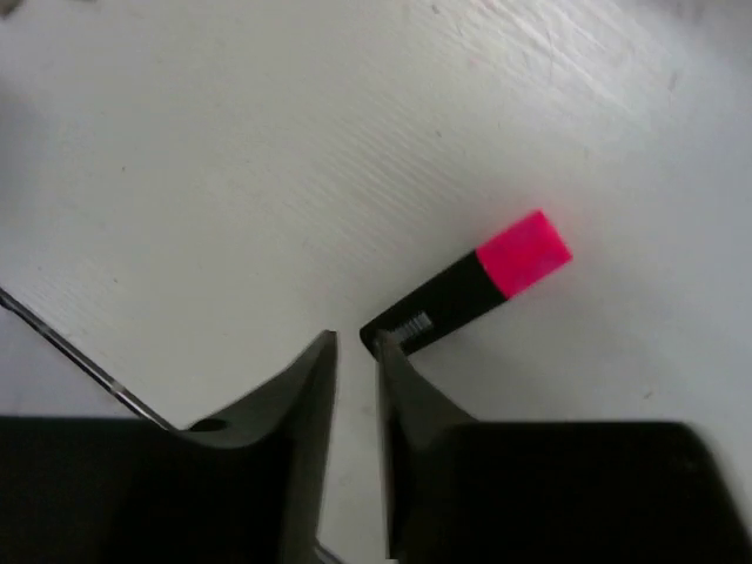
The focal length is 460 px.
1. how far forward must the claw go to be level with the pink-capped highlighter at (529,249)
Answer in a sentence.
The forward distance from the fingertips along the approach axis to the pink-capped highlighter is 4.9cm.
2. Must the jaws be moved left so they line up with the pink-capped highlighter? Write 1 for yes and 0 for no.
0
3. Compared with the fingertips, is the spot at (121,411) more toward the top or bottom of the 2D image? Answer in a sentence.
The spot at (121,411) is closer to the bottom edge than the fingertips.
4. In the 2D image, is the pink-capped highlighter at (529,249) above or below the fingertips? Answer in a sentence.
The pink-capped highlighter at (529,249) appears above the fingertips in the 2D image.
